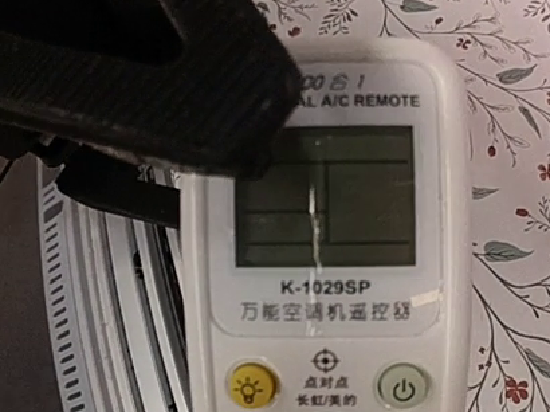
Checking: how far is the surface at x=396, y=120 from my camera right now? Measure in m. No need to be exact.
It's 0.07 meters away.
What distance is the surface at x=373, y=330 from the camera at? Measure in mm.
Somewhere near 68 millimeters.
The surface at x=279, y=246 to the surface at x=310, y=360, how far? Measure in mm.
19 millimeters or so.
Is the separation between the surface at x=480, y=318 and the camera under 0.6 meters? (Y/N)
Y.
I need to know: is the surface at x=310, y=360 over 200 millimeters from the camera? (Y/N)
N.
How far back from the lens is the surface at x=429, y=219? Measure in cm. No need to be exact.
Looks like 7 centimeters.
